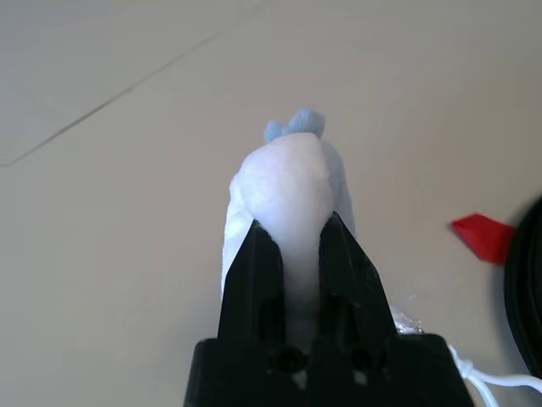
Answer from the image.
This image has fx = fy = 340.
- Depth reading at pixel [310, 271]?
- ~10.3 centimeters.
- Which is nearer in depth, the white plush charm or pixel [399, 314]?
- The white plush charm.
